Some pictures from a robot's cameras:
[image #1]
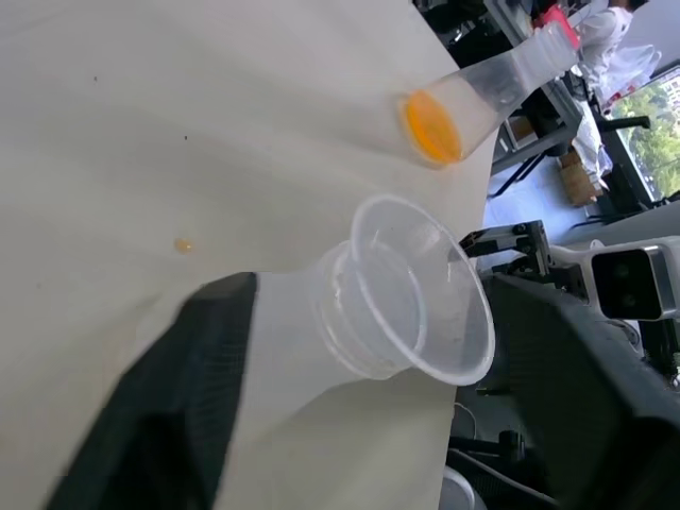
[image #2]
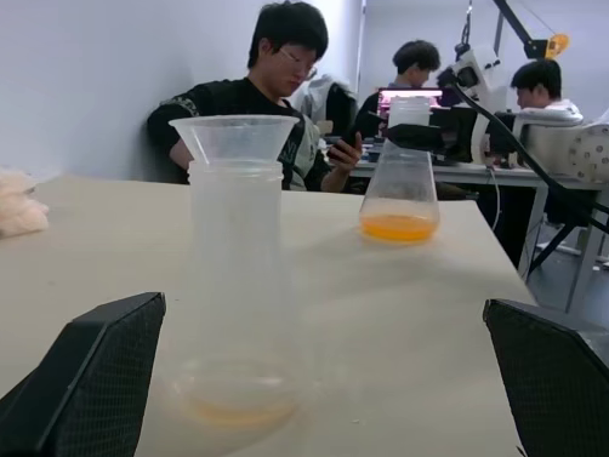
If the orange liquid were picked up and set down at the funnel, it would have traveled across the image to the left.
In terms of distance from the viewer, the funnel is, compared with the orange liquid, closer.
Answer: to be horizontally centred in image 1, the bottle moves left.
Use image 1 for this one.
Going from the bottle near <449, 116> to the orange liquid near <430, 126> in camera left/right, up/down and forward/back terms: 19 mm to the left, 10 mm down and 3 mm forward.
